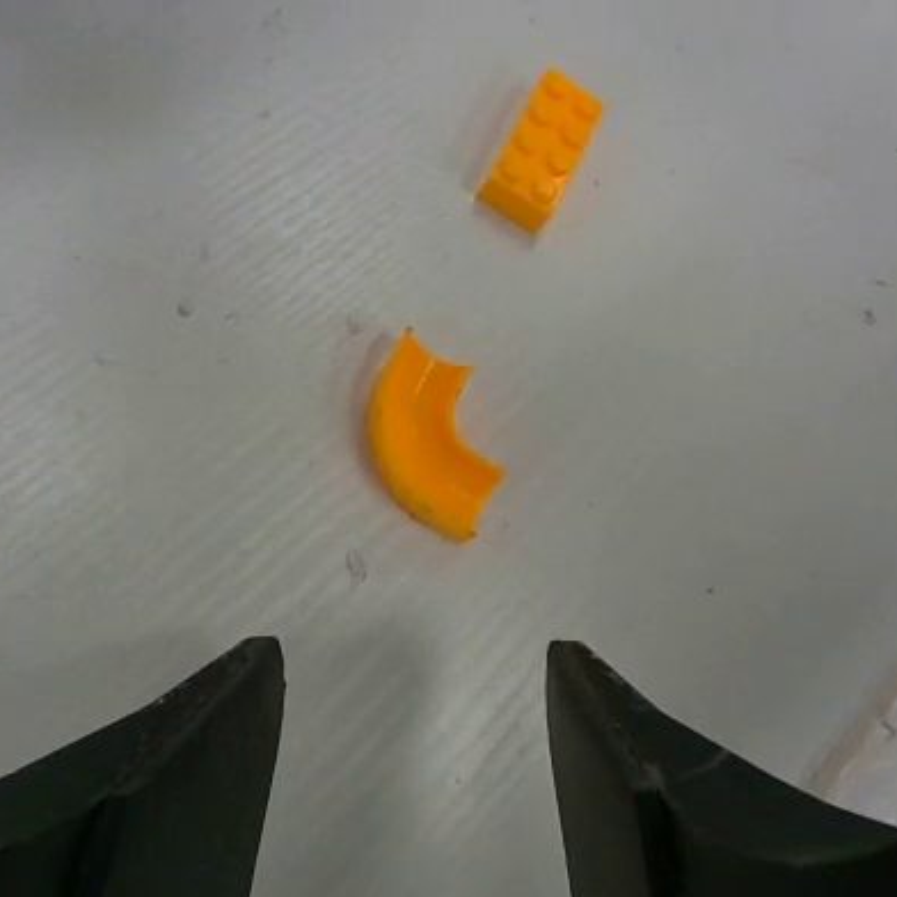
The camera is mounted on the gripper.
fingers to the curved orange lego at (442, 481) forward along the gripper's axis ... 4.5 cm
